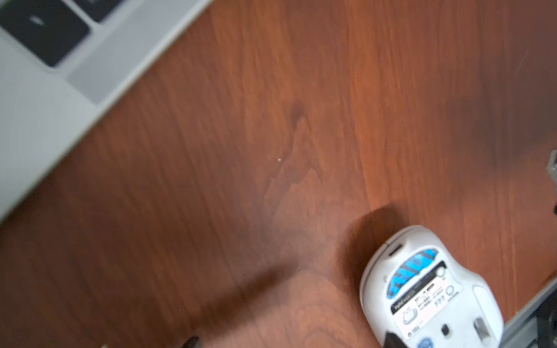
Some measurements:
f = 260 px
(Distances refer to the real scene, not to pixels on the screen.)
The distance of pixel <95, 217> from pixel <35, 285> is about 1 inch.
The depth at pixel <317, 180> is 5 inches.
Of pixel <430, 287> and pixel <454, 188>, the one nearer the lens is pixel <430, 287>.
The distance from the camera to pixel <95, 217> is 4 inches.
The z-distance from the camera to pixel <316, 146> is 5 inches.
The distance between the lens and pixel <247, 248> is 5 inches.
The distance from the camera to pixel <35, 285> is 4 inches.
